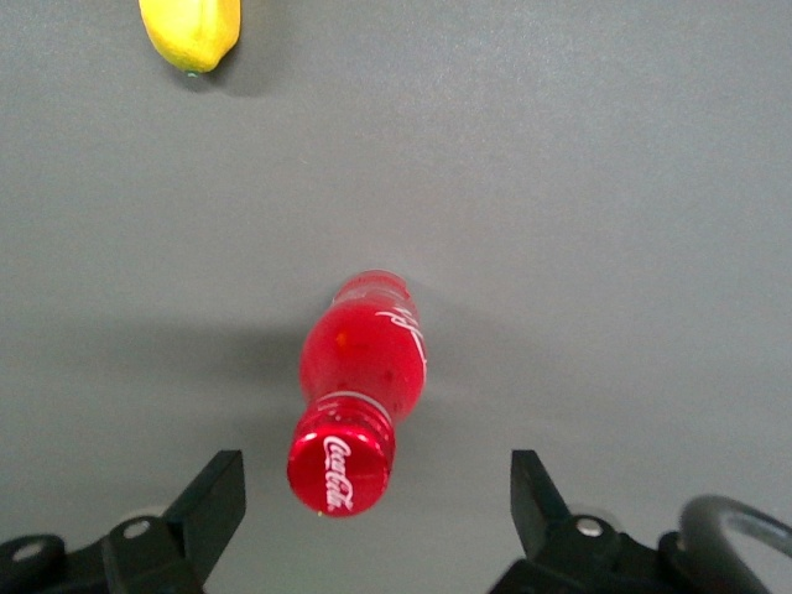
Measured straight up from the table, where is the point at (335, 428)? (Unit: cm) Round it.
19 cm.

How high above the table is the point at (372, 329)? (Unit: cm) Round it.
13 cm.

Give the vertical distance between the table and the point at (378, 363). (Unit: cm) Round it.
14 cm.

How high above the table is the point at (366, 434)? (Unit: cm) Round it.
19 cm.

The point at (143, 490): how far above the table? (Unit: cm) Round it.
0 cm.

